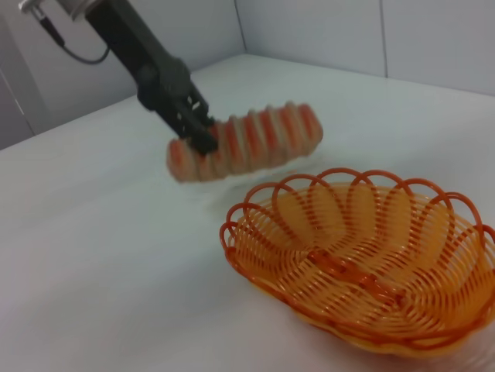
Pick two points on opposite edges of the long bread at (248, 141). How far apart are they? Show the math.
True size ≈ 15.1 cm
Endpoints: (166, 160), (321, 126)
Apparent size = √((321 - 166)² + (160 - 126)²) = 159 px
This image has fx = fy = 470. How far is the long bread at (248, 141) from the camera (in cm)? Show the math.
Distance from the camera = focal length × true size / apparent size = 470 × 15.1 / 159 = 44.6 cm
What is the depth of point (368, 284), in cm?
31.6
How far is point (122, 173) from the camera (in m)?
0.611
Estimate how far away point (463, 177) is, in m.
0.418
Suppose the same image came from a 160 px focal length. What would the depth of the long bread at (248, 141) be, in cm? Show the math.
Distance from the camera = focal length × true size / apparent size = 160 × 15.1 / 159 = 15.2 cm
